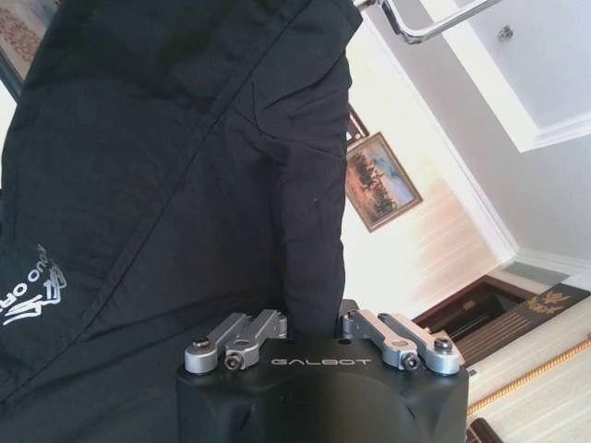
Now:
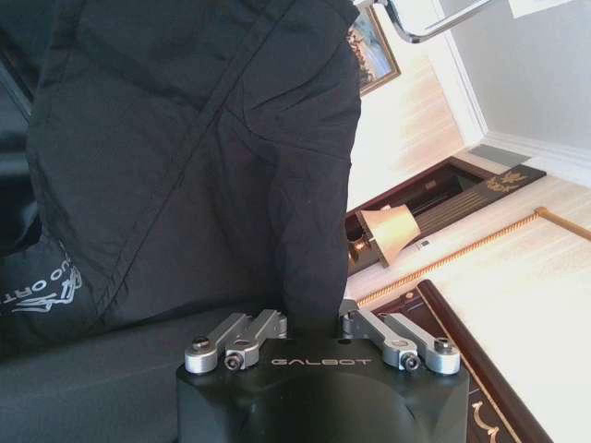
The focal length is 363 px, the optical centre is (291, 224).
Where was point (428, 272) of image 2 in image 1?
[480, 408]
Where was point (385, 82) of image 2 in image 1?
[409, 209]
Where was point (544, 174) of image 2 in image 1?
[588, 294]
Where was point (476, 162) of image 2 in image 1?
[513, 281]
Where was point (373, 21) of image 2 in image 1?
[391, 158]
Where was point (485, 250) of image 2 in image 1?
[541, 382]
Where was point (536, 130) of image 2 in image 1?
[569, 248]
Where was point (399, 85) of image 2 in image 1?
[422, 210]
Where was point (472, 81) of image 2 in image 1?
[493, 203]
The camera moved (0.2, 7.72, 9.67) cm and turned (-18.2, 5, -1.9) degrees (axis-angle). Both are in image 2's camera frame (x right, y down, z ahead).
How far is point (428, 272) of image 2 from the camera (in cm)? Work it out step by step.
Match in image 1: (480, 408)
Lens distortion: small
Without the rotation = (480, 408) rotated by (18.2, -5, 1.9) degrees = (422, 280)
Disparity in y = 280 − 272 = 8 px, too small to triangulate
Depth ≈ 226.6 cm
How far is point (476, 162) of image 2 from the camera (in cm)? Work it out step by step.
Match in image 1: (513, 281)
Lens distortion: small
Without the rotation = (513, 281) rotated by (18.2, -5, 1.9) degrees = (471, 171)
Disparity in y = 171 − 162 = 9 px, too small to triangulate
Depth ≈ 321.7 cm
